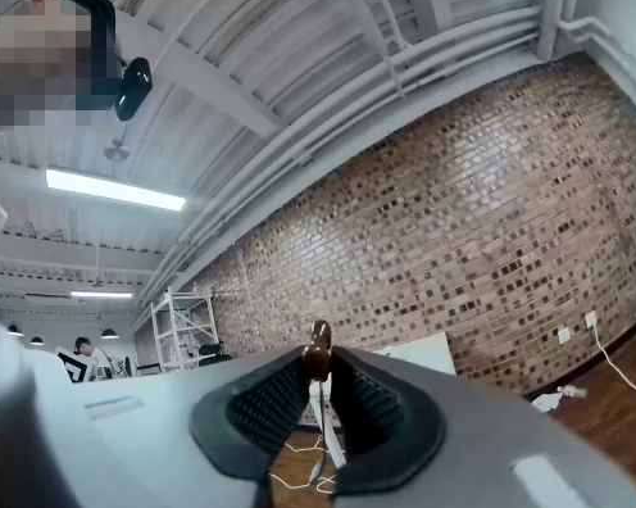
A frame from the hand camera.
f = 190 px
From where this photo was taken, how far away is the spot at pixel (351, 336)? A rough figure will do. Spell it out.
five feet
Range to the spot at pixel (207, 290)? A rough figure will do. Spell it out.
nine feet
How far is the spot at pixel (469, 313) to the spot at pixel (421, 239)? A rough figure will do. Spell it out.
two feet
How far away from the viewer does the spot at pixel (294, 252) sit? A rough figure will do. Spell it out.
six feet
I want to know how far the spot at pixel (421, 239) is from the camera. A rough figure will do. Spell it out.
four feet
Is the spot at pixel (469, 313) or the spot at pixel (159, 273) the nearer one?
the spot at pixel (469, 313)
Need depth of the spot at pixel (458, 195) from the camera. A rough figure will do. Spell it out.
four feet
